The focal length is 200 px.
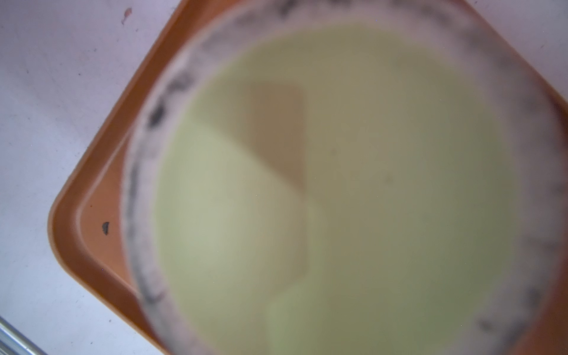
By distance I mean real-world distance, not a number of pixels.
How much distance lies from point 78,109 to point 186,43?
8.8 centimetres

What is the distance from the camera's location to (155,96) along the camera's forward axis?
12.8 centimetres

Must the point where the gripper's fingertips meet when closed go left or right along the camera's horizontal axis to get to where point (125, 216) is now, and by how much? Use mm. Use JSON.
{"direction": "left", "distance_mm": 105}

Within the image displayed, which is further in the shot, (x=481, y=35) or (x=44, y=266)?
(x=44, y=266)

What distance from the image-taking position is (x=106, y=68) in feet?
0.43

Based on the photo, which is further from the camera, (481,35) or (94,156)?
(94,156)

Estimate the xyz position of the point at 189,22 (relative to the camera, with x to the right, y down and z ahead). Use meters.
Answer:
(-0.053, -0.090, 0.124)

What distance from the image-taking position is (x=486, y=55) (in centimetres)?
11.8

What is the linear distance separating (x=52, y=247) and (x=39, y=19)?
143 millimetres

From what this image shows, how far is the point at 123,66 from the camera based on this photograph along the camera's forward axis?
0.13m

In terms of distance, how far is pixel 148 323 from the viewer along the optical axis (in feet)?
0.45

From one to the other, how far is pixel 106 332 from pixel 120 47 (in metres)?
0.20

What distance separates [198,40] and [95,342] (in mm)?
227

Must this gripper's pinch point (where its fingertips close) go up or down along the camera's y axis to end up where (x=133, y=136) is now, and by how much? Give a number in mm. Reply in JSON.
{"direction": "up", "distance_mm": 76}

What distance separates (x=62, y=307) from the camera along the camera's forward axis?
0.512ft

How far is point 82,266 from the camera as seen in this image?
14.2cm

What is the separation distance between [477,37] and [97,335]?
0.33 meters

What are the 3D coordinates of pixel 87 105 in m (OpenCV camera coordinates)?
(-0.128, -0.046, 0.136)

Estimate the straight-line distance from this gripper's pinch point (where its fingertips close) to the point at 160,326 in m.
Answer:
0.10

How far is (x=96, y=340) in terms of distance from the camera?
159 millimetres

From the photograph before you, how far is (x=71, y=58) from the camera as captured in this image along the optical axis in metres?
0.13

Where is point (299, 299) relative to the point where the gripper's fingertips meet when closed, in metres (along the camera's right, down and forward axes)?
(0.016, 0.025, 0.036)

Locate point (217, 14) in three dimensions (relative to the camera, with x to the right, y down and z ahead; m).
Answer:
(-0.035, -0.094, 0.123)
